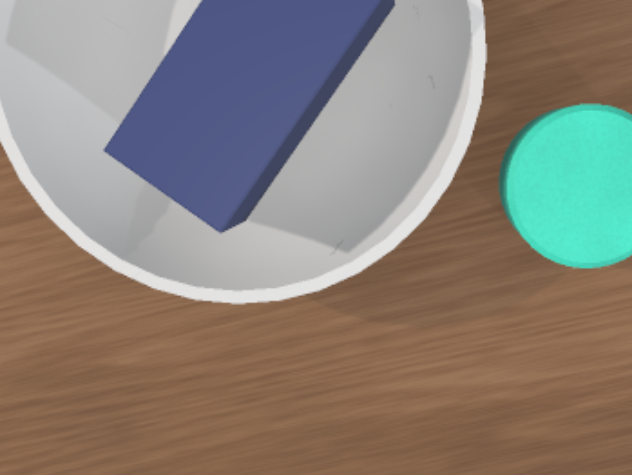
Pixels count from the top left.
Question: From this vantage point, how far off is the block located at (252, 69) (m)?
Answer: 0.173 meters

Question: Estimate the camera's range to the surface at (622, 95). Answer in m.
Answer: 0.195 meters

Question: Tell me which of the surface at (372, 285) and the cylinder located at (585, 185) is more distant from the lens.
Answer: the surface at (372, 285)

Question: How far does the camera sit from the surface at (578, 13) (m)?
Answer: 0.194 meters

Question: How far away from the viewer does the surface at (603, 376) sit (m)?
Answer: 0.204 meters

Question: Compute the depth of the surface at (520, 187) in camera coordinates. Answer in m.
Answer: 0.179 meters

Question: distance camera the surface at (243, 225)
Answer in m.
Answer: 0.204 meters

